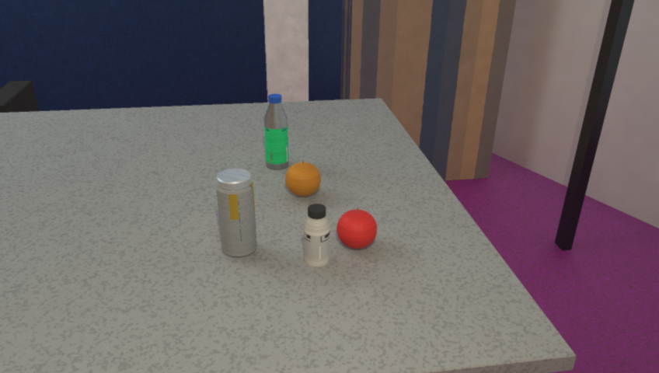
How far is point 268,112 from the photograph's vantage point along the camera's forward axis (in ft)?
4.02

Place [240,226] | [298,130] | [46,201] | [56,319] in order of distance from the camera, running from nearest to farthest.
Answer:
[56,319] → [240,226] → [46,201] → [298,130]

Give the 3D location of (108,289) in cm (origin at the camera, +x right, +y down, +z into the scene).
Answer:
(-35.3, 16.4, 87.7)

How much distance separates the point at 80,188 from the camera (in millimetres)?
1184

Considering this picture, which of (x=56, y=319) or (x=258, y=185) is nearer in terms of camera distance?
(x=56, y=319)

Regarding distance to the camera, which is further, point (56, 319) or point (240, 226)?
point (240, 226)

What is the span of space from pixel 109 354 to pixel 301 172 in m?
0.52

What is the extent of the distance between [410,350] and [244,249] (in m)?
0.34

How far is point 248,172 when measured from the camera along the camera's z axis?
92.2 centimetres

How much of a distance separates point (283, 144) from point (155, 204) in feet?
1.02

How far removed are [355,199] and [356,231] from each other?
0.21 meters

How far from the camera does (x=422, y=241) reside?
101.3cm

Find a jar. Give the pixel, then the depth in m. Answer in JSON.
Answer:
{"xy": [236, 212], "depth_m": 0.912}

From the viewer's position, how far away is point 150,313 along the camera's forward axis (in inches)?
32.54

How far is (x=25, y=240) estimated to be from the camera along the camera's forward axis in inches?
39.38

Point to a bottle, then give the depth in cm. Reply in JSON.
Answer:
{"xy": [316, 236], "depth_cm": 90.9}

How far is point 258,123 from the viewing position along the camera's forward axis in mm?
1549

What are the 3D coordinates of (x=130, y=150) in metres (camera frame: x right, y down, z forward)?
(-0.495, -0.090, 1.369)

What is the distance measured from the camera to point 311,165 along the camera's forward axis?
1.15 meters
